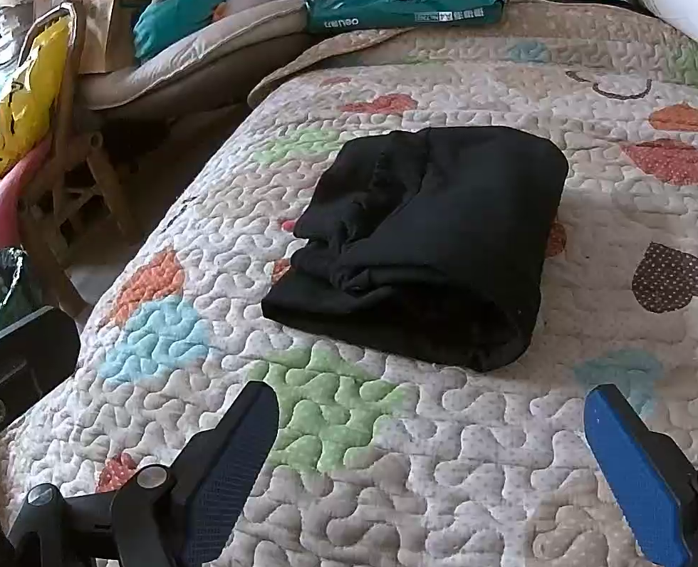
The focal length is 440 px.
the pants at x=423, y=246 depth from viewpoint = 221 mm.
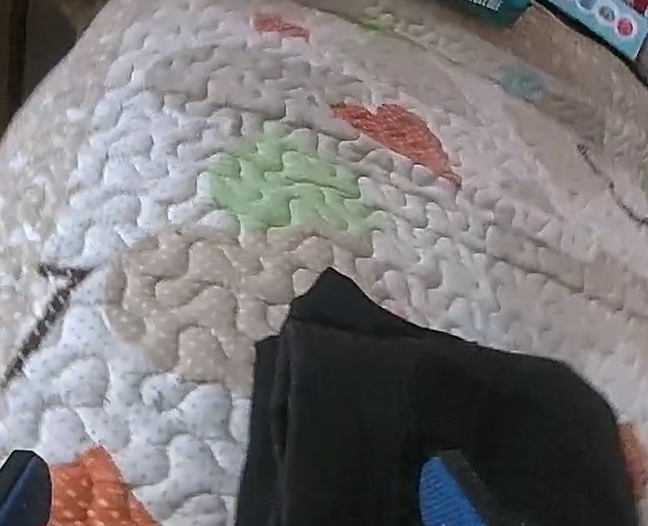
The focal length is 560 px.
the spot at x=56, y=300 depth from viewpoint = 205 mm.
